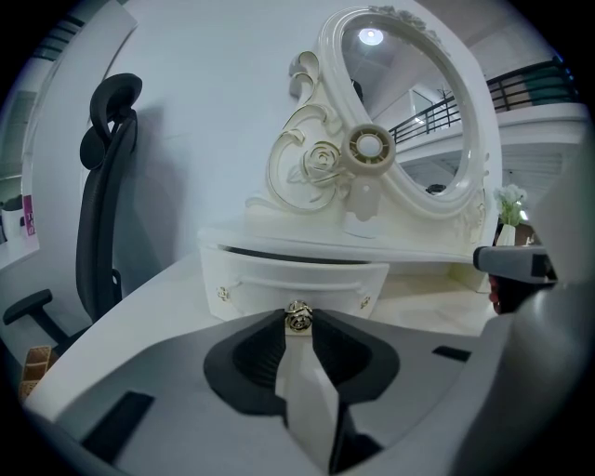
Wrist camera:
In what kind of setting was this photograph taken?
Indoors, in a white-walled room.
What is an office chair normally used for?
It is normally used for sitting at a desk or table.
Tell me the distance between the surface at column 280, row 242 and the surface at column 314, row 150. A rough figure will do. Say it as you would aloud.
Seven inches.
Straight-line distance, the small curved drawer at pixel column 296, row 278 to the surface at column 372, row 195? A rough figure will do. Say it as you would aloud.
Five inches.
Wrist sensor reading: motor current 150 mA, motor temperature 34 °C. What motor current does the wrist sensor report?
The reported motor current is 150 mA.
I want to know how far the surface at column 380, row 206 is from the camera. A rough figure will do. Say it as you would aloud.
Nine inches.
Camera distance of the surface at column 364, row 293? A rough figure will do. Say it as you would aloud.
Five inches.
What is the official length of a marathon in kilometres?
A marathon is officially 42.195 kilometres long.
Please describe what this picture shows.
The picture shows a gripper at the ornate knob of a drawer in a white vanity table, with an oval mirror and a small fan above it and a black office chair to the left.
